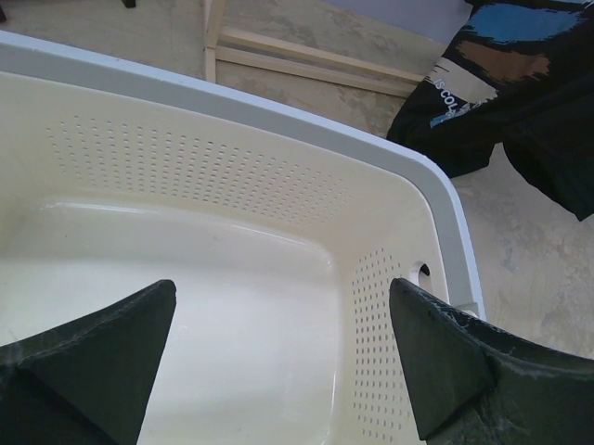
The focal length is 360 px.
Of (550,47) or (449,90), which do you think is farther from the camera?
(449,90)

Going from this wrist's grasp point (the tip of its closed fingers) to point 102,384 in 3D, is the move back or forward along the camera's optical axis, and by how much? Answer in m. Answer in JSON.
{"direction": "back", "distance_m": 0.056}

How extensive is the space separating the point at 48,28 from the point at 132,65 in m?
0.309

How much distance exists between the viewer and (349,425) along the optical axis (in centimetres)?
35.9

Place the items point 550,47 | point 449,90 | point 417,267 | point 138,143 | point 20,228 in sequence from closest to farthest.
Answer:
point 138,143 → point 417,267 → point 20,228 → point 550,47 → point 449,90

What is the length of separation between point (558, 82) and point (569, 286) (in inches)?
15.11

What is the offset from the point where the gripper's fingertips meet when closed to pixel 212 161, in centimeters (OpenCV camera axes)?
(-6.7, -7.8, 15.4)

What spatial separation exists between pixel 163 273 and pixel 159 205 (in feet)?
0.231

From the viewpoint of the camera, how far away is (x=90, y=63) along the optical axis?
210 mm

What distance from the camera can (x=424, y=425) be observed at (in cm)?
10.8

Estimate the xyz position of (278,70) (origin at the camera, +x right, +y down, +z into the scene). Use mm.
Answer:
(-33, -225, 523)

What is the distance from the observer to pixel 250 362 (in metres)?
0.367

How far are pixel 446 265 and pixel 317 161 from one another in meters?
0.131

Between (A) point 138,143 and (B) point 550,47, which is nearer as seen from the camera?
(A) point 138,143

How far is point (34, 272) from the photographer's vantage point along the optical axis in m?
0.325

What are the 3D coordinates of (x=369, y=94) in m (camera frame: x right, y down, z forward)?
(0.110, -0.213, 0.582)

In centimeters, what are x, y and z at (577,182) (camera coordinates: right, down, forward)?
(26.7, -4.2, 34.5)

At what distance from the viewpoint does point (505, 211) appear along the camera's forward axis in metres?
0.603

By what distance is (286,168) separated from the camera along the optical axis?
0.304m

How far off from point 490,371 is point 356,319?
32.6 centimetres

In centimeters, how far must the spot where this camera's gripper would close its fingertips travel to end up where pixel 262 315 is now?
25.2

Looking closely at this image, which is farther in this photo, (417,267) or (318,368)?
(318,368)

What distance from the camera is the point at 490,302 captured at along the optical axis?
520 mm

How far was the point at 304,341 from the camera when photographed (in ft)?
1.295

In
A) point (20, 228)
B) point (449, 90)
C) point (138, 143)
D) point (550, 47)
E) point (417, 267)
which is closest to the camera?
point (138, 143)

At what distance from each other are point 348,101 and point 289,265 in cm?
29.0

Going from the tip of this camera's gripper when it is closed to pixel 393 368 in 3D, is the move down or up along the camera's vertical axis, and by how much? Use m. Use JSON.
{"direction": "down", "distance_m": 0.101}
